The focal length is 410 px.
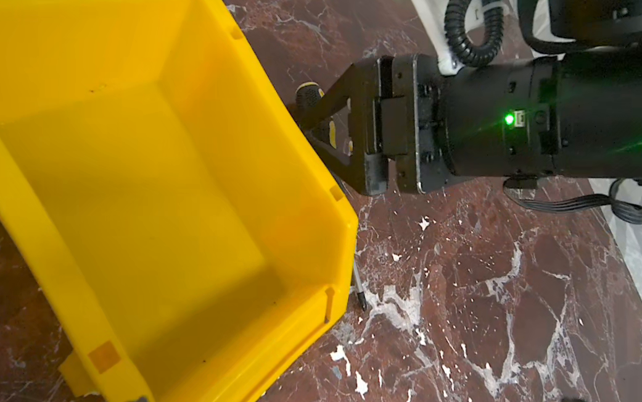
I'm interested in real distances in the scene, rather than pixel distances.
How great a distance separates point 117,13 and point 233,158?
0.085 metres

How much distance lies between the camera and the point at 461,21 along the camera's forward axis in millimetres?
184

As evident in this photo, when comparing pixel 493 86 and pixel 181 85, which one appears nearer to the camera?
pixel 493 86

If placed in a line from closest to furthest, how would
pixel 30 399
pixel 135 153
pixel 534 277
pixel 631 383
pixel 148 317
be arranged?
pixel 30 399, pixel 148 317, pixel 135 153, pixel 534 277, pixel 631 383

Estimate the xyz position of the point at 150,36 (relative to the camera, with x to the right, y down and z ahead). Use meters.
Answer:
(-0.085, -0.078, 0.215)

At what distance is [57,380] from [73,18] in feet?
0.463

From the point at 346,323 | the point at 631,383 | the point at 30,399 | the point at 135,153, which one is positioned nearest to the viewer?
the point at 30,399

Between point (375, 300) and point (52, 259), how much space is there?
0.209m

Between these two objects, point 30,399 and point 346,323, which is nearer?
point 30,399

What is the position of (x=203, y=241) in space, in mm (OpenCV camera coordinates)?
(-66, 21, 242)

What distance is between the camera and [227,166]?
0.810ft

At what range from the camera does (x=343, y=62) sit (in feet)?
1.214

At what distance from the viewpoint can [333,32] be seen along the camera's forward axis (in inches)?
14.85

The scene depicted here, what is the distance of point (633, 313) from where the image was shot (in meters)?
0.530

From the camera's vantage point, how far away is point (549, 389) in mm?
372

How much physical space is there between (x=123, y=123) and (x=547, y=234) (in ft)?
1.476

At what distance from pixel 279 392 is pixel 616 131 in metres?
0.207

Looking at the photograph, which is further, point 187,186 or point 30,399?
point 187,186

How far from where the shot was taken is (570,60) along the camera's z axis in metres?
0.176

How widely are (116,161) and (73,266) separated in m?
0.105

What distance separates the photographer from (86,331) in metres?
0.133

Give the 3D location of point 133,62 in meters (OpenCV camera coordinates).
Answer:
(-0.098, -0.069, 0.227)

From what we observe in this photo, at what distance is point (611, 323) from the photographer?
48.4 cm
